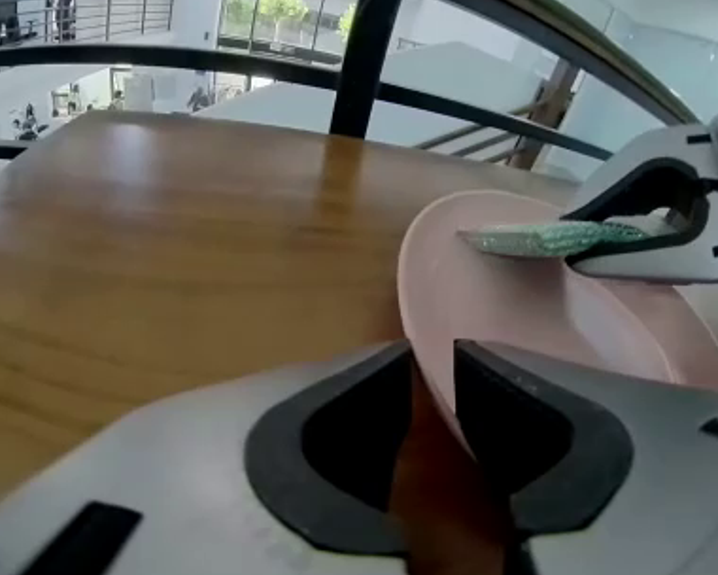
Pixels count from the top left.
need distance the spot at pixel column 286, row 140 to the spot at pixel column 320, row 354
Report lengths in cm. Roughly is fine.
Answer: 25cm
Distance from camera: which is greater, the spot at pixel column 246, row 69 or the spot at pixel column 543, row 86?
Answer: the spot at pixel column 543, row 86
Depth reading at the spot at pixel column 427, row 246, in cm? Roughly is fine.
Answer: 16cm
